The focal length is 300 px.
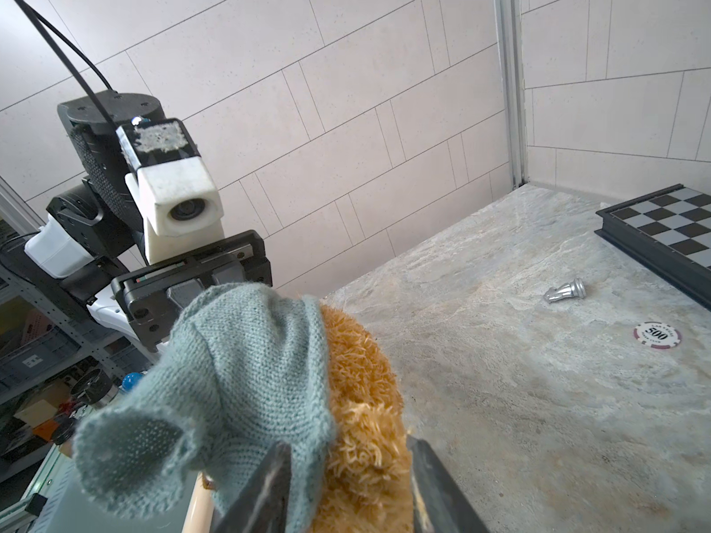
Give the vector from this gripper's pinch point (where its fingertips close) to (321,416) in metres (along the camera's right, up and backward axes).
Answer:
(-0.008, 0.005, -0.017)

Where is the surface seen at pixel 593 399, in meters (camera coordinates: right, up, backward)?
(0.276, -0.145, -0.350)

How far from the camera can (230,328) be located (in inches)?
4.93

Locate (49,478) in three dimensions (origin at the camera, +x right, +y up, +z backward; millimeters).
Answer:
(-613, -394, -546)

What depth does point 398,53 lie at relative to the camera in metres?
0.665

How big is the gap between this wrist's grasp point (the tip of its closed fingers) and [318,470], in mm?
18

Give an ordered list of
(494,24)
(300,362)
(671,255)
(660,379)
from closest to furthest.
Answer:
(300,362), (660,379), (671,255), (494,24)

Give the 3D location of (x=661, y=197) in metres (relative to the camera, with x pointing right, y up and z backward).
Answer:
(0.492, 0.102, -0.514)

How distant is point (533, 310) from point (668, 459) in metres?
0.217

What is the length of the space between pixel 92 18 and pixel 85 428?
2.284ft

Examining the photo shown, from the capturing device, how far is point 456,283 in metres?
0.591

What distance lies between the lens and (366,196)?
75.1 centimetres

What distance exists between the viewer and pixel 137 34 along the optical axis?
0.532 metres

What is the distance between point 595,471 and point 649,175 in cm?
52.2

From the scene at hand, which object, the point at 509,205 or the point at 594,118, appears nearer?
the point at 594,118

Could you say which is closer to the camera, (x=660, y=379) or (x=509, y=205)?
(x=660, y=379)

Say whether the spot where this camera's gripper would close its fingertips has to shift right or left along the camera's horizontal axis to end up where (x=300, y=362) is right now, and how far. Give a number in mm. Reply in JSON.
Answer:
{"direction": "left", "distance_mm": 18}

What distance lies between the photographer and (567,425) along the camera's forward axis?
1.106 ft

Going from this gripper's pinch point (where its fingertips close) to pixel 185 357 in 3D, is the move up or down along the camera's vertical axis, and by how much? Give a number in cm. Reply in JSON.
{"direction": "up", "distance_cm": 2.4}

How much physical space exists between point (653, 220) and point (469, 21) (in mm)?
510

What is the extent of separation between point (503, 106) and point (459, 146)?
0.131 meters

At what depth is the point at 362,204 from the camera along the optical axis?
75.4 centimetres

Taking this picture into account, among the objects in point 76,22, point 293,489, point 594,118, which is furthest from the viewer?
point 594,118

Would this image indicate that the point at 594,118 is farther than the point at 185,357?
Yes

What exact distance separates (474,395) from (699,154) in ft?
1.652

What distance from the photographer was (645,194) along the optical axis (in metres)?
0.587

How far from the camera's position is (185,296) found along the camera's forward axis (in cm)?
18.3
